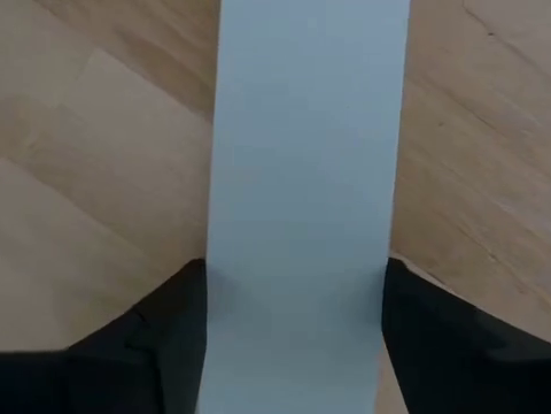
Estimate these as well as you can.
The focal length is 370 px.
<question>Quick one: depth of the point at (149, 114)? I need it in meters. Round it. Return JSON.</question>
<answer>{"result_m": 0.11}</answer>
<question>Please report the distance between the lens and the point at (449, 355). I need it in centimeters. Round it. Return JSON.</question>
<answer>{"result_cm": 7}</answer>
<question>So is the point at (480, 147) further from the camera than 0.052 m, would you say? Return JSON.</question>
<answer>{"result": true}</answer>
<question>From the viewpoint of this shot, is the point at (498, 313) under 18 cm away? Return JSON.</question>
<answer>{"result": true}</answer>
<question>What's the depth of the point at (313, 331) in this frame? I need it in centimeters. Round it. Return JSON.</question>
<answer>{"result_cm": 10}</answer>
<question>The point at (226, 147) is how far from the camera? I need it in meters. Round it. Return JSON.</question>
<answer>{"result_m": 0.10}</answer>
